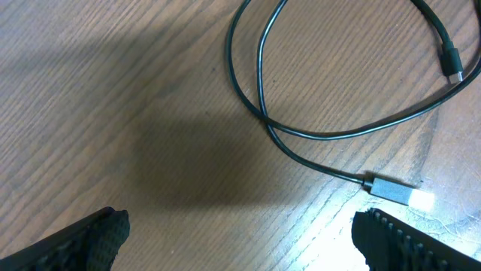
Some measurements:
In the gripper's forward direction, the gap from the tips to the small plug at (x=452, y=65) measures 4.6 in.
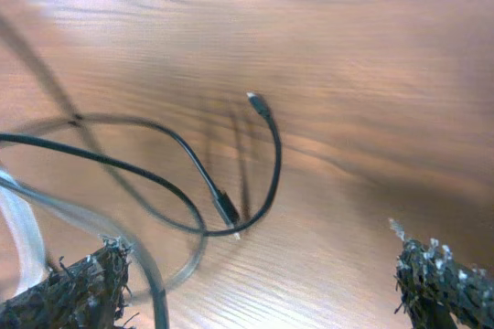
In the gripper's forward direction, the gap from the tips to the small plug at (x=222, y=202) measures 6.5 in.
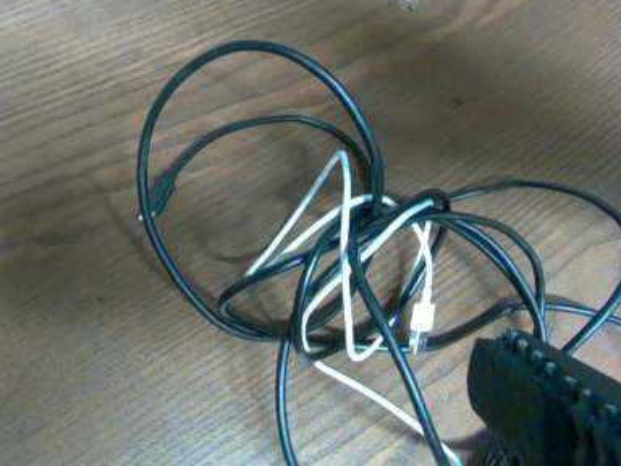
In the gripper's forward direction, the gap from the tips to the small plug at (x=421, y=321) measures 6.3 in.
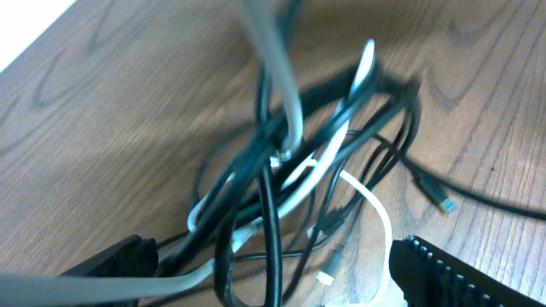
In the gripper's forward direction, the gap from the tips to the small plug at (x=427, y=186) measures 6.1 in.
